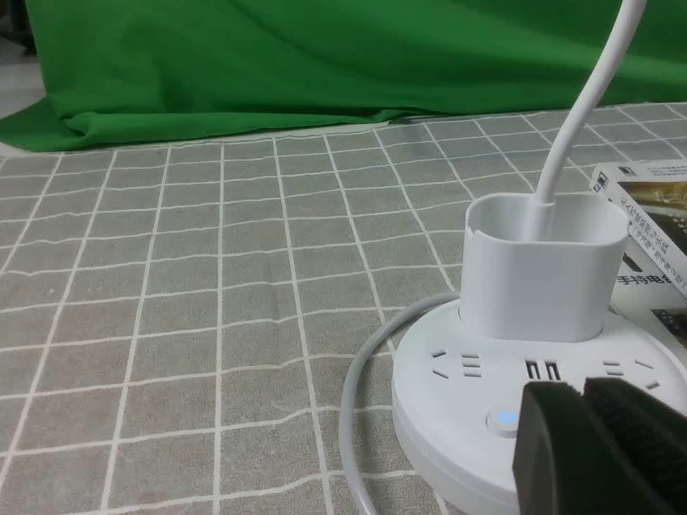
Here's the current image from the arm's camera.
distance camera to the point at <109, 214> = 498 mm.
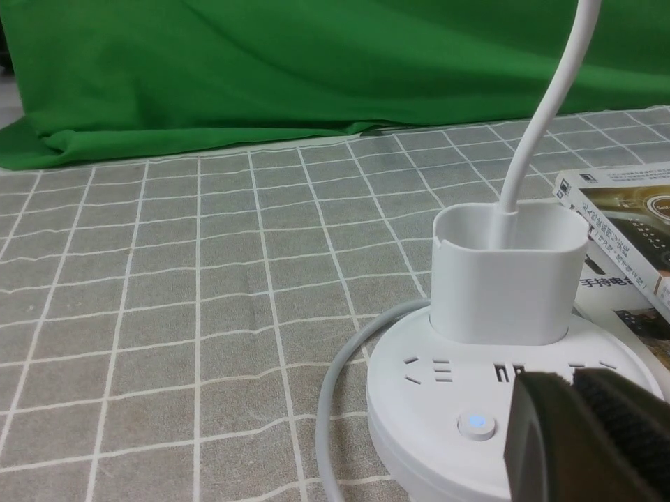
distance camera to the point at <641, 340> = 346 mm.
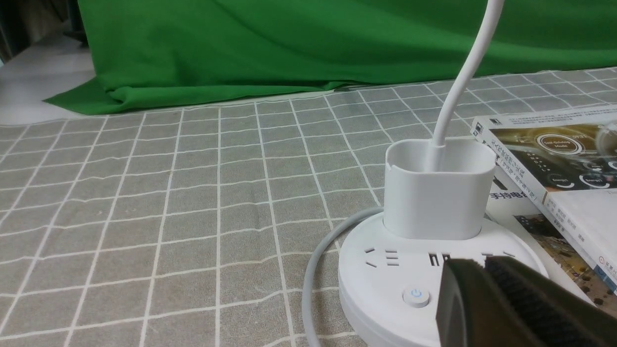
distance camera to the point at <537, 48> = 635 mm.
